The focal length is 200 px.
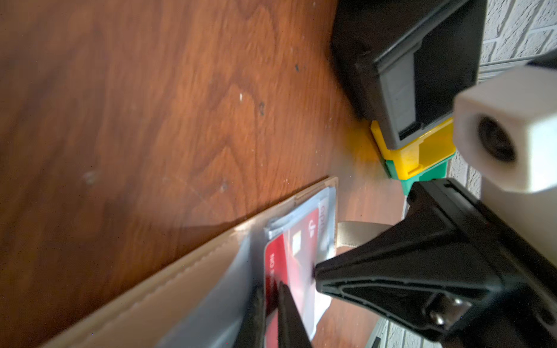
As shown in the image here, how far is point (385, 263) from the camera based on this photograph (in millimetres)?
109

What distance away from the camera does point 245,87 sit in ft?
0.262

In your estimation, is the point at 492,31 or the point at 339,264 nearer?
the point at 339,264

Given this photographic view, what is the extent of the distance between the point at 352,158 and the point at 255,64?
0.136m

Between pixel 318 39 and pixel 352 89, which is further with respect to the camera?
pixel 352 89

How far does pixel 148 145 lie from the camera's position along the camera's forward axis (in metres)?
0.054

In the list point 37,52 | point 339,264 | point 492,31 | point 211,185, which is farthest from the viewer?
point 492,31

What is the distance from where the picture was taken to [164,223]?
5.9cm

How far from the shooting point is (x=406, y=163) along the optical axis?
0.237 meters

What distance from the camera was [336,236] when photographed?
175 mm

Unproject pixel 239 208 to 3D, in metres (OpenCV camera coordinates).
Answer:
(-0.016, 0.014, 0.082)

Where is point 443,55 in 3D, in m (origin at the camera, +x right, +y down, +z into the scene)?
(0.144, -0.097, 0.184)

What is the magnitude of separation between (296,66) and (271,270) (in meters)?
0.097

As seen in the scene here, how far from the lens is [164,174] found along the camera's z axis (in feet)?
0.189

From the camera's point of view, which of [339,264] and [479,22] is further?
[479,22]

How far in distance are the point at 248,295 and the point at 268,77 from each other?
0.295 ft

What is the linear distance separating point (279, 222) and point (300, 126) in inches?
2.01

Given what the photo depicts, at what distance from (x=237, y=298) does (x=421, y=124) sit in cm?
19.1

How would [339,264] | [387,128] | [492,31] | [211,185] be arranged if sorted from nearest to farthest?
[211,185] < [339,264] < [387,128] < [492,31]

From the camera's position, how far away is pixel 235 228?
0.079 m

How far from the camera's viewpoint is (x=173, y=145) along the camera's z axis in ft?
0.195

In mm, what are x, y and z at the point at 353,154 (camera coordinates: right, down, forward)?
(70, -17, 191)

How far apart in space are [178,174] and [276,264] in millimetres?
62
